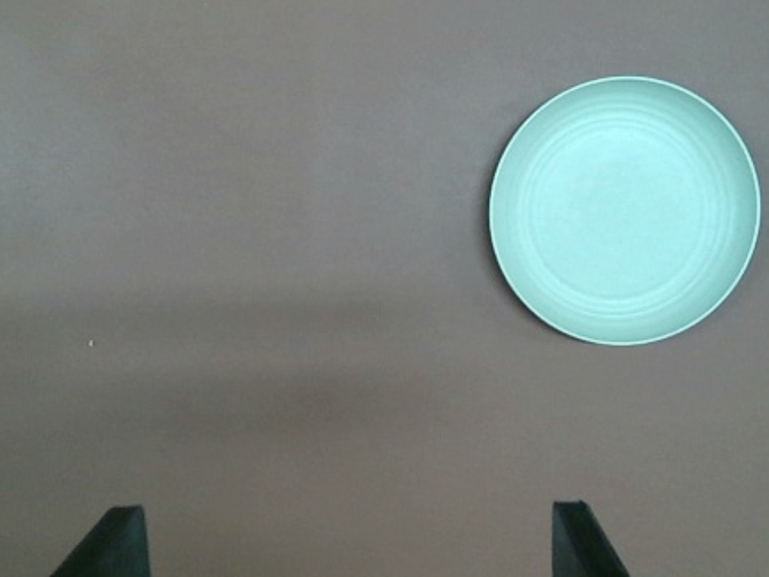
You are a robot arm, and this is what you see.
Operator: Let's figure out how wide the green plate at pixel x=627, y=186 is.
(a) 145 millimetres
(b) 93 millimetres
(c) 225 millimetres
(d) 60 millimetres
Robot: c
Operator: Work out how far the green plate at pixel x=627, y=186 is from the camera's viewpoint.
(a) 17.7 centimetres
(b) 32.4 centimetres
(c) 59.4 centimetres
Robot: c
